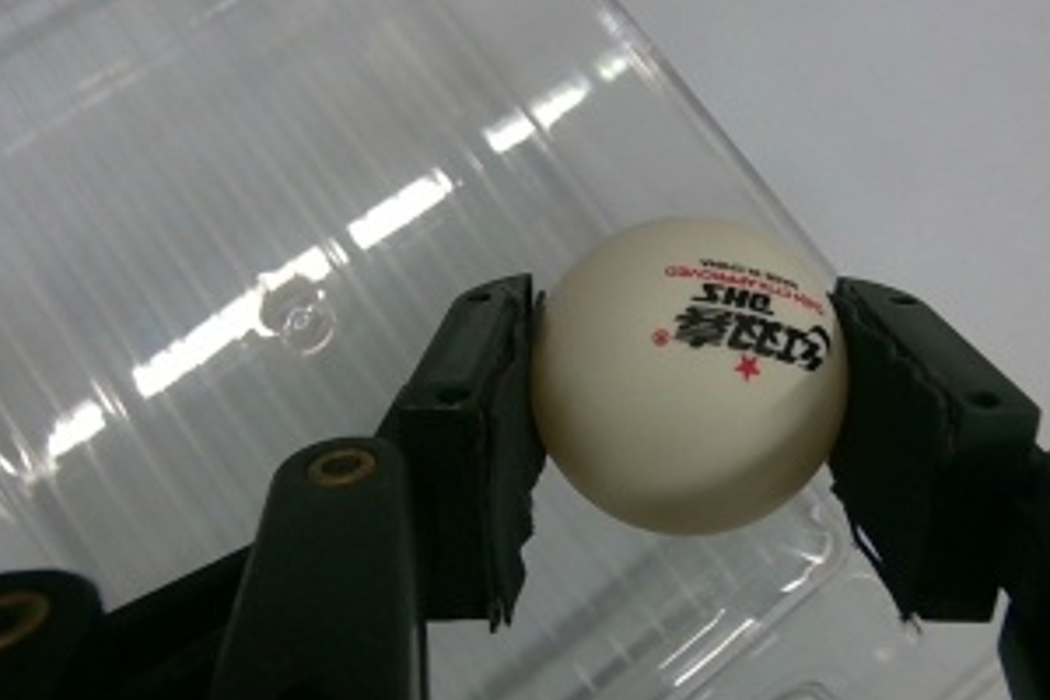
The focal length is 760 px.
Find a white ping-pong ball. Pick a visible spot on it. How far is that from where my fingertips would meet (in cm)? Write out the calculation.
Where the fingertips would meet: pixel (681, 359), depth ≈ 11.2 cm
White ping-pong ball: pixel (687, 369), depth ≈ 8.7 cm
Ahead = object depth − fingertip depth = 8.7 − 11.2 = -2.5 cm
Right of the fingertips ≈ -0.2 cm
Down from the fingertips ≈ 0.0 cm
Distance = √(ahead² + right² + down²) = √((-2.5)² + (-0.2)² + 0.0²) = 2.5 cm
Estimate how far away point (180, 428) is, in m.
0.179
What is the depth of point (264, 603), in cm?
5.4
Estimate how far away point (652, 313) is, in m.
0.090
